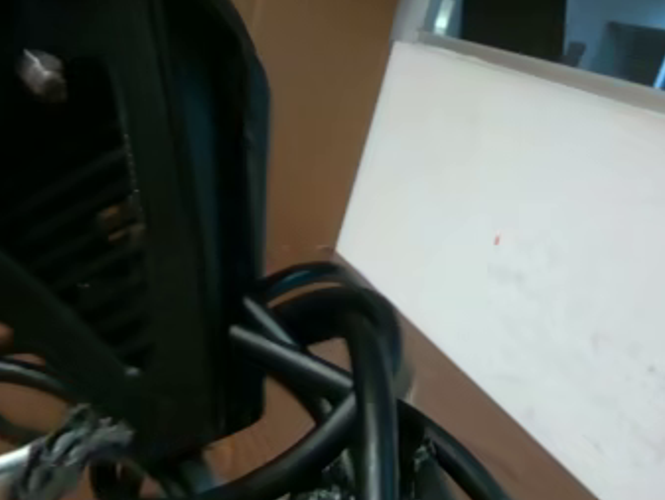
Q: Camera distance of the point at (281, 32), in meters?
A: about 0.92 meters
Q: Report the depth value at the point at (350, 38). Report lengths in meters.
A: about 0.96 meters
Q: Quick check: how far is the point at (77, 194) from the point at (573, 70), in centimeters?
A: about 69 centimeters
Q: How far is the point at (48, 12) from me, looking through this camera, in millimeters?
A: about 99 millimeters
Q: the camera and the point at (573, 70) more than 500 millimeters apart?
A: yes
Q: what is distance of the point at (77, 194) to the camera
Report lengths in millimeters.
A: about 106 millimeters
